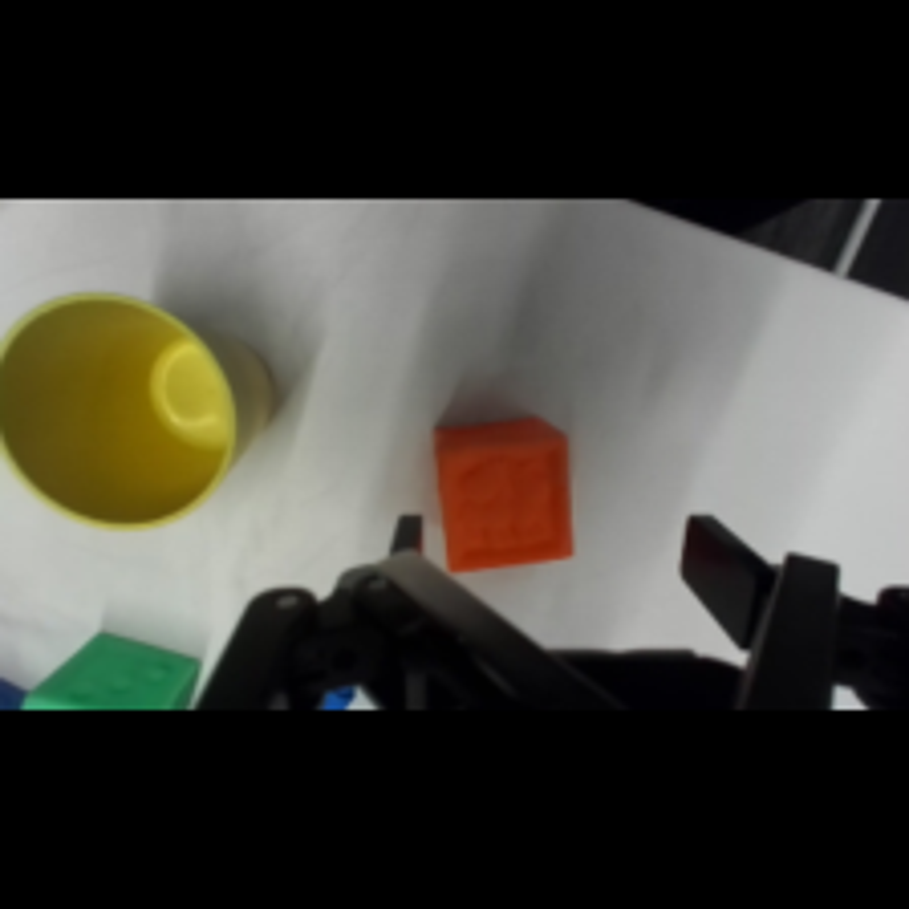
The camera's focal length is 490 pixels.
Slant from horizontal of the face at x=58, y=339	83°
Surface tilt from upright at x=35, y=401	9°
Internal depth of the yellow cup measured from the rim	77 millimetres
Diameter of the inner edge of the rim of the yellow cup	75 millimetres
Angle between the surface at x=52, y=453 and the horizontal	82°
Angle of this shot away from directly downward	12°
